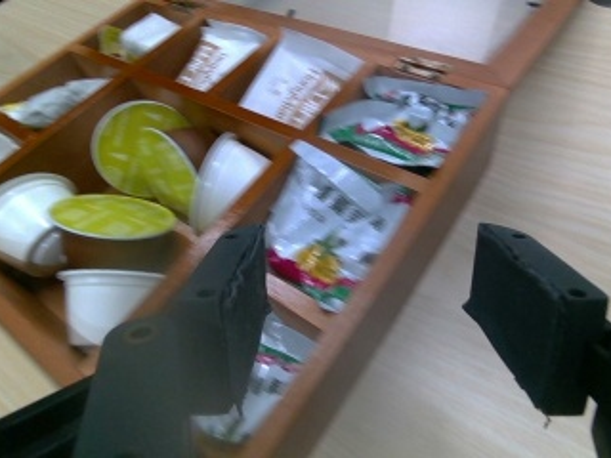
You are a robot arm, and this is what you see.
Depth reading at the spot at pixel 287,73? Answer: Roughly 222 mm.
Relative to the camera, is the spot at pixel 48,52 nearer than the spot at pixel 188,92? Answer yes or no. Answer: No.
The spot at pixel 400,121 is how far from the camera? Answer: Roughly 184 mm.
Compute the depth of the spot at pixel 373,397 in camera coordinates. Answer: Roughly 167 mm.
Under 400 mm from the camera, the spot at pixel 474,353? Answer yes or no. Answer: Yes.
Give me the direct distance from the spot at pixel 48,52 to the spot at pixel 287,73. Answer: Roughly 291 mm.
